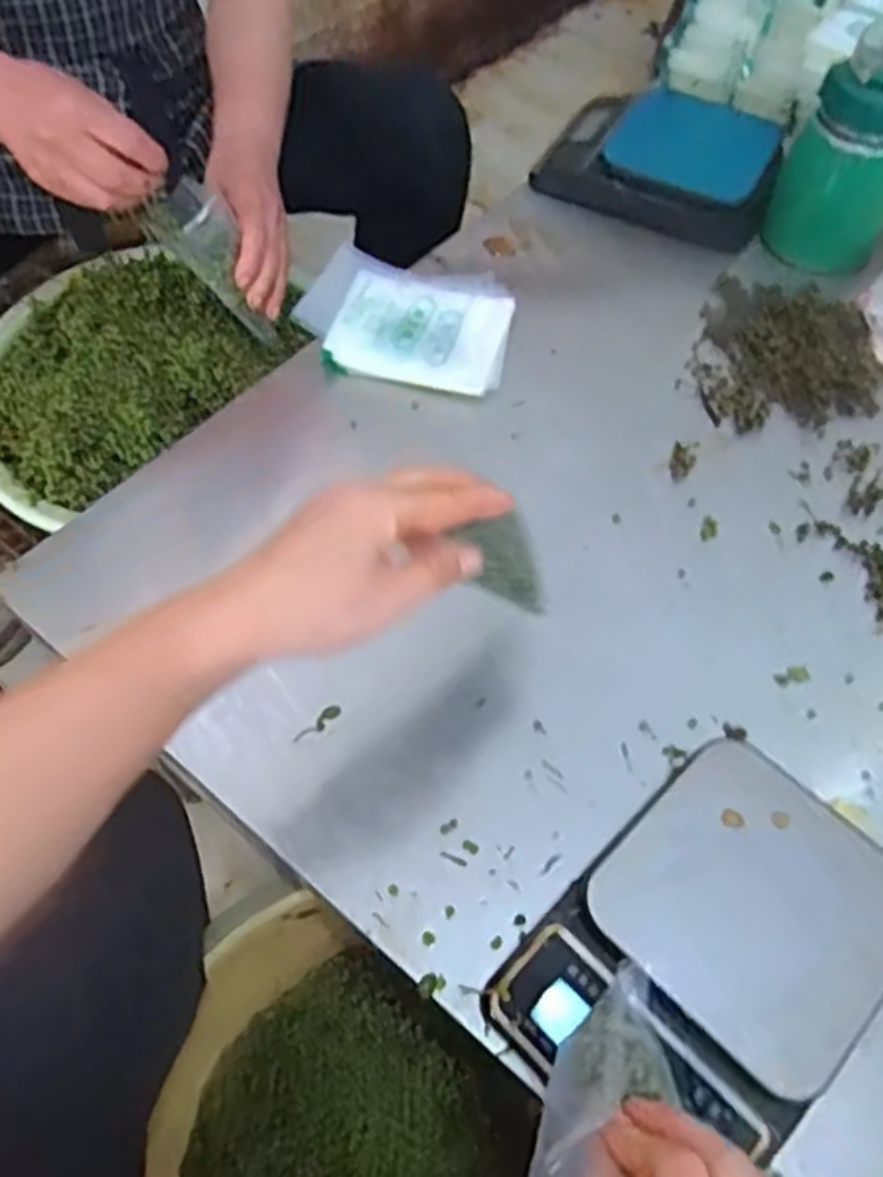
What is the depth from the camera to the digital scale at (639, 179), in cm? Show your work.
Edges: (552, 143), (764, 214)
Real size across the view ~ 22.5 cm
Size in the image = sqrt((764 - 552)**2 + (214 - 143)**2) = 224 px
Focal length ~ 900 px
Distance = focal length * real size / size in the image = 900 * 22.5 / 224 = 90.4 cm
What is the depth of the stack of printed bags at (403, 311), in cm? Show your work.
Edges: (296, 304), (505, 354)
Real size across the view ~ 18.8 cm
Size in the image = sqrt((505 - 296)**2 + (354 - 304)**2) = 215 px
Distance = focal length * real size / size in the image = 900 * 18.8 / 215 = 78.7 cm
